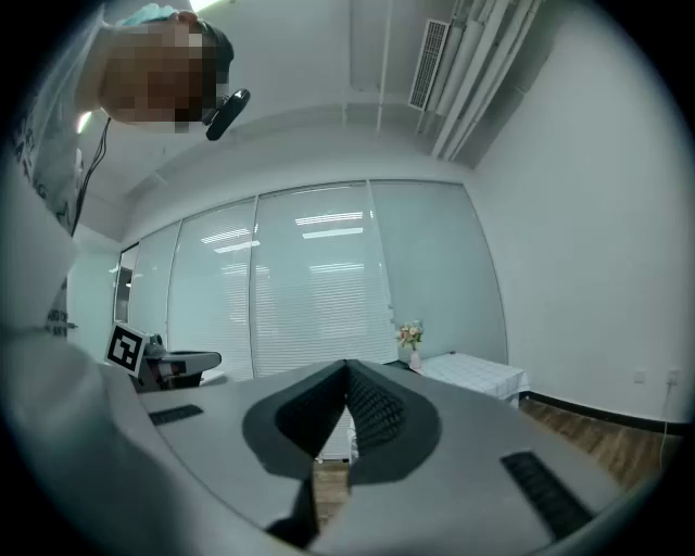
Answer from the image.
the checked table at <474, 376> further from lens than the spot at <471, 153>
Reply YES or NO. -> NO.
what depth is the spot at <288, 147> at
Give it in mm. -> 1573
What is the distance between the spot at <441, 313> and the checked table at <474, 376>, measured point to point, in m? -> 0.617
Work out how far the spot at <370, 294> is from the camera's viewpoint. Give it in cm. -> 122.6
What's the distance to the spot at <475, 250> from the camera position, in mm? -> 1322
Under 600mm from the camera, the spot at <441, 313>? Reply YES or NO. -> NO.
